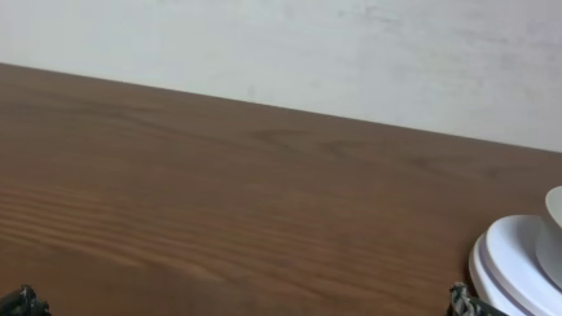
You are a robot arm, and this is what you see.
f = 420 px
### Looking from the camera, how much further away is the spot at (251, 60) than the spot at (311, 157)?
Roughly 0.087 meters

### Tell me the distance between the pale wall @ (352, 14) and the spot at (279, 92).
Roughly 0.142 meters

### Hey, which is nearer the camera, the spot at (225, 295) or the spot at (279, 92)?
The spot at (225, 295)

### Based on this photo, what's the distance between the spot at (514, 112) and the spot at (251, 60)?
Roughly 0.371 meters

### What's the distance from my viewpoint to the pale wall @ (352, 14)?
Roughly 0.550 meters

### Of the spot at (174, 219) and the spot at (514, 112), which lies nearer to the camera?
The spot at (174, 219)

